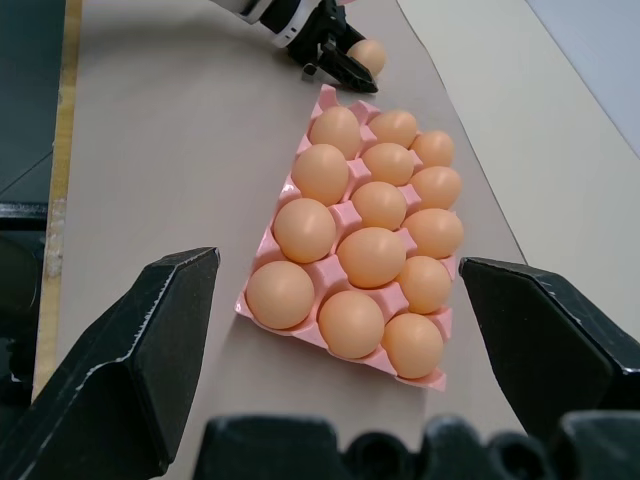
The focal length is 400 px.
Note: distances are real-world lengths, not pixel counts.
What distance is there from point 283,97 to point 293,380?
0.834 feet

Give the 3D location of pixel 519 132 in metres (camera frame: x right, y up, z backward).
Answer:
(0.258, 0.135, -0.494)

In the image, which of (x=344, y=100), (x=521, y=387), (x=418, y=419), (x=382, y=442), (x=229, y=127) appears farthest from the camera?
(x=344, y=100)

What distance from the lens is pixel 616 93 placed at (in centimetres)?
60.7

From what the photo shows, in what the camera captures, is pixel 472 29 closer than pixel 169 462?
No

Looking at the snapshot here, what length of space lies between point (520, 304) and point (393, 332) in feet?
0.562

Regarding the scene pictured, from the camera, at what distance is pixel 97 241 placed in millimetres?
233

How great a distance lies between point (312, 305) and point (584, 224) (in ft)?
1.219

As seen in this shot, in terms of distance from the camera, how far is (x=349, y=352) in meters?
0.224

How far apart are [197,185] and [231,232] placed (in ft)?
0.143

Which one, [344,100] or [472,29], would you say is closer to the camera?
[344,100]

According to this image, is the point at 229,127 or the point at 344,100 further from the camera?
the point at 344,100

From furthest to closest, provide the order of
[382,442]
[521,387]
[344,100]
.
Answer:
1. [344,100]
2. [521,387]
3. [382,442]

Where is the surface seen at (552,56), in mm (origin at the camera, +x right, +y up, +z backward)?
(417, 322, -686)

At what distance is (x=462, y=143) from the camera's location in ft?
1.417

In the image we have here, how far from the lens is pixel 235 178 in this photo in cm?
29.7

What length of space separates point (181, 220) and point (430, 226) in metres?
0.173

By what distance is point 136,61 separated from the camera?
0.321 m

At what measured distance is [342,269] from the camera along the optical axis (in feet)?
0.817

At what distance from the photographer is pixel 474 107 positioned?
19.00 inches

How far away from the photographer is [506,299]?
0.082 metres

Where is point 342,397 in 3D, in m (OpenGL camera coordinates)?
(0.017, -0.095, -0.238)

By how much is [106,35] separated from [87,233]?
192mm
